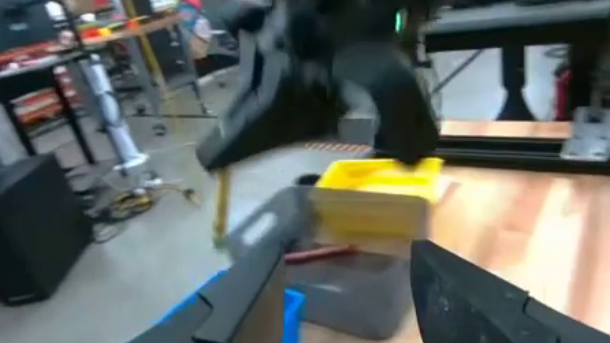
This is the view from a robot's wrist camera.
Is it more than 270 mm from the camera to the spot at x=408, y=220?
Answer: Yes.
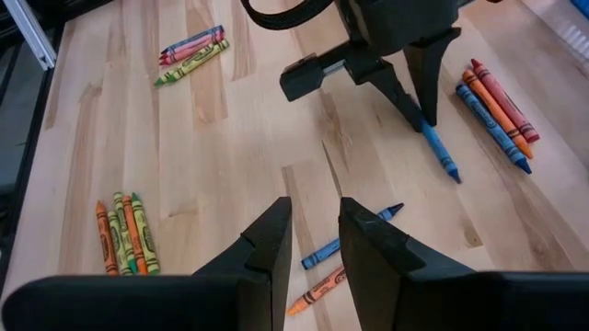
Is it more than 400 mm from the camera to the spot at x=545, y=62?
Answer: No.
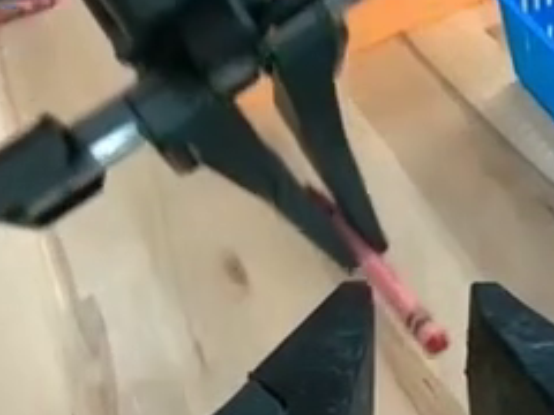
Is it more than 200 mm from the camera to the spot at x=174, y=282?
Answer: Yes.
